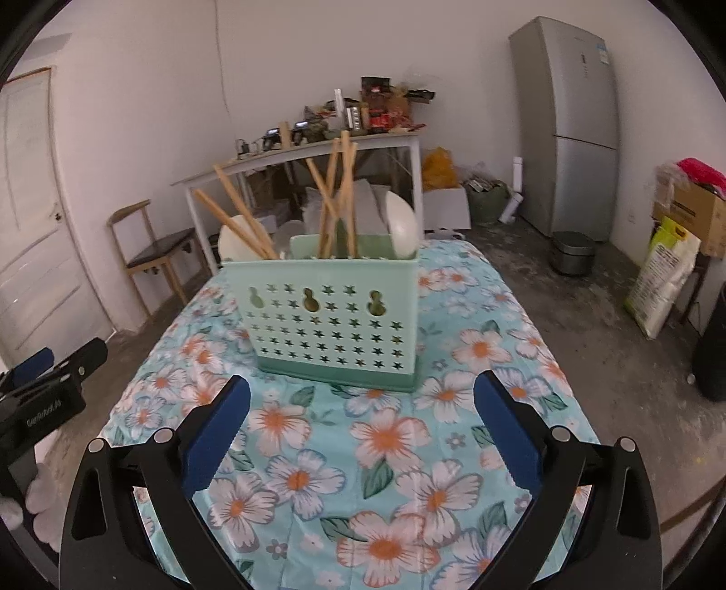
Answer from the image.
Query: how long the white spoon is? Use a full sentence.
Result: Lengthwise, the white spoon comes in at around 5.0 cm.
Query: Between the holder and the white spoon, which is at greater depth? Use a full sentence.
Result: Of the holder and the white spoon, the more remote from the camera is the holder.
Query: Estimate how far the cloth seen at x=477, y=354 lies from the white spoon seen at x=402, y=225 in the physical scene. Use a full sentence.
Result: The distance separating the white spoon and the cloth is roughly 17.2 cm.
